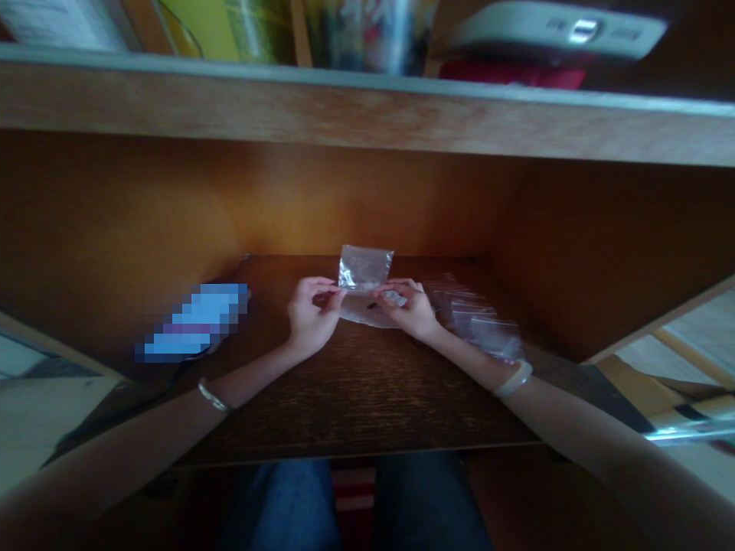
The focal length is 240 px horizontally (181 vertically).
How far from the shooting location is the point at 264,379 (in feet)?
0.90

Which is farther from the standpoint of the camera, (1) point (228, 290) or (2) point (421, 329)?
(1) point (228, 290)

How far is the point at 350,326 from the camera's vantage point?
1.240ft

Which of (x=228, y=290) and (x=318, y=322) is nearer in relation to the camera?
(x=318, y=322)

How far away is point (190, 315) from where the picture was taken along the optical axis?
1.108ft

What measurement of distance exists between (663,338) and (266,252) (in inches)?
30.40

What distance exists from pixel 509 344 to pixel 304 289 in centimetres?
30.9

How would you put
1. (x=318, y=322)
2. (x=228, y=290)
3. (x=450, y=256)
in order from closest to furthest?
(x=318, y=322) < (x=228, y=290) < (x=450, y=256)

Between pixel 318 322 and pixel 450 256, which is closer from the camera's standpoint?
pixel 318 322

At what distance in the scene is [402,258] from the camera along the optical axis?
61.1cm

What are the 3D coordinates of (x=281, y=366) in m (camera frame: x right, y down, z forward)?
(-0.096, 0.138, 0.282)

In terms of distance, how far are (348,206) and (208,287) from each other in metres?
0.31

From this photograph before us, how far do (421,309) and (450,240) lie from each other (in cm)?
30.5

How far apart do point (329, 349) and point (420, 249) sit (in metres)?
0.37

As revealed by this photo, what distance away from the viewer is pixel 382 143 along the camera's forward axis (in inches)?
4.22

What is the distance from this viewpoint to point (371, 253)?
34.0 cm

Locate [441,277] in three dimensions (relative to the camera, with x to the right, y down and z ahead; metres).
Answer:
(0.157, 0.006, 0.505)

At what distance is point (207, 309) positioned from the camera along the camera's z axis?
357 mm

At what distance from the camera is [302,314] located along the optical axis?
30.6 centimetres

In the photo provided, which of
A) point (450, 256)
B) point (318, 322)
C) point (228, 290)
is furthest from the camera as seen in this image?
point (450, 256)

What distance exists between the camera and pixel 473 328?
14.37 inches

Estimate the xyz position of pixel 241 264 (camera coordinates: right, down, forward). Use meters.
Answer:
(-0.275, -0.031, 0.557)

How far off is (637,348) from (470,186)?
54.9cm
